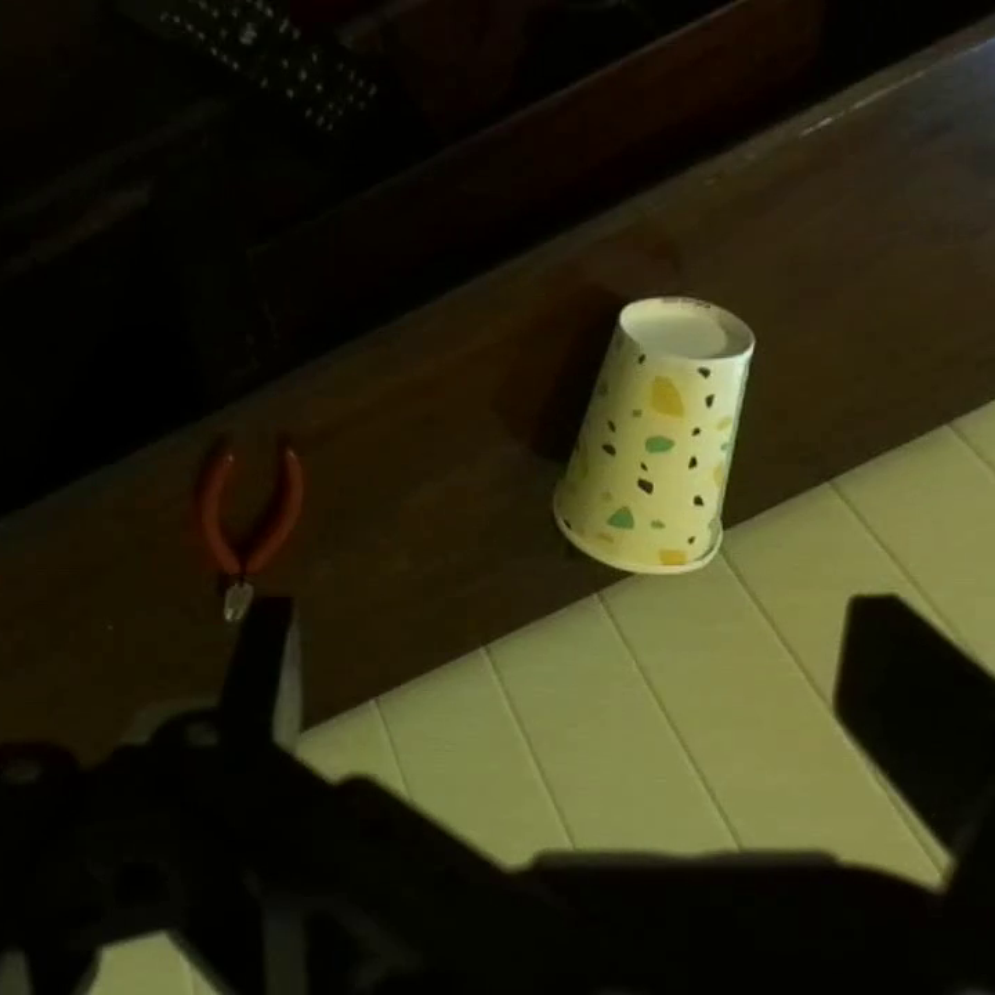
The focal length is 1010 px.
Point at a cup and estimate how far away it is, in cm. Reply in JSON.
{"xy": [646, 474], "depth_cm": 46.2}
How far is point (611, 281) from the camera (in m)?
0.456
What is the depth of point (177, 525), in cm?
48.4
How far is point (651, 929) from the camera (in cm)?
8.8
